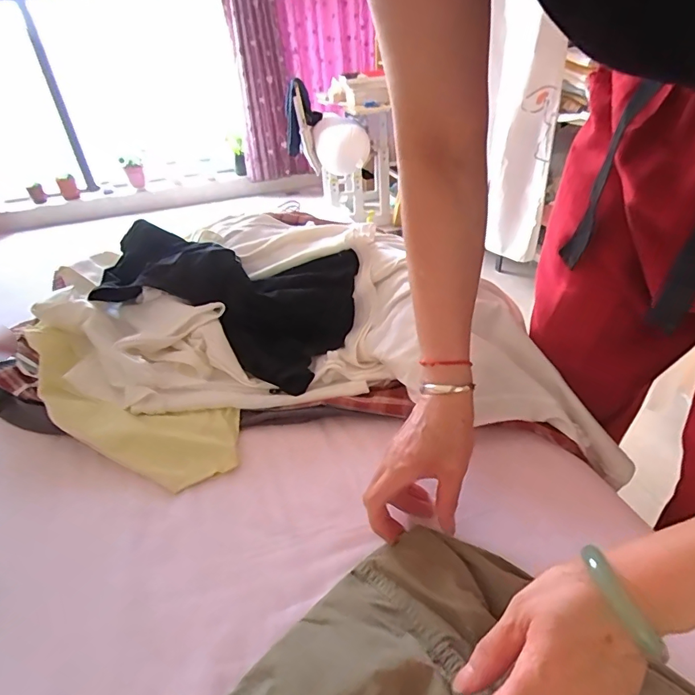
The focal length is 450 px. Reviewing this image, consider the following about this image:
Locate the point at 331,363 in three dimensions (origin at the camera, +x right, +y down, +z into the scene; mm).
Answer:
(-20, 20, 569)

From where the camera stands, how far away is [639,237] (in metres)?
0.446

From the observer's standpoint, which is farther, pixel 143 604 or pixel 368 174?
pixel 368 174

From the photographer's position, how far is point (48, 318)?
59.0 centimetres

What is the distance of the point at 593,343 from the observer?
0.535 metres

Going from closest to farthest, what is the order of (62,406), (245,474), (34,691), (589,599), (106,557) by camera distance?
(589,599), (34,691), (106,557), (245,474), (62,406)

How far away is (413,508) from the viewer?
44.5 cm

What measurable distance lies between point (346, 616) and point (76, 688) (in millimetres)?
217

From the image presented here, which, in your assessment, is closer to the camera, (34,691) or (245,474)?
(34,691)

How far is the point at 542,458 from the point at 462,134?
0.321 meters

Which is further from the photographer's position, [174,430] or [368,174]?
[368,174]

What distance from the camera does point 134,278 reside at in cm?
66.6

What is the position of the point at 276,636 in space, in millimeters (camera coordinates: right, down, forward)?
(-58, 232, 363)

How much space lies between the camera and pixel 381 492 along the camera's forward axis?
0.384 metres

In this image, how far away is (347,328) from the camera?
622mm

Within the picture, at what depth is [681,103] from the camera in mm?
375

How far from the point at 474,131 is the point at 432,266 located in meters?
0.109

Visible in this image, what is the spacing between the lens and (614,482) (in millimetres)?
524

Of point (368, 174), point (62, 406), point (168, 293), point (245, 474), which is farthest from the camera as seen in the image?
point (368, 174)

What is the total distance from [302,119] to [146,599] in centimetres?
224.4

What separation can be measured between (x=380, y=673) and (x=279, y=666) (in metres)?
0.072

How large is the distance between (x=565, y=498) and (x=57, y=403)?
1.897 ft

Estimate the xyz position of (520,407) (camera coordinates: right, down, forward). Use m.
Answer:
(0.198, 0.068, 0.514)
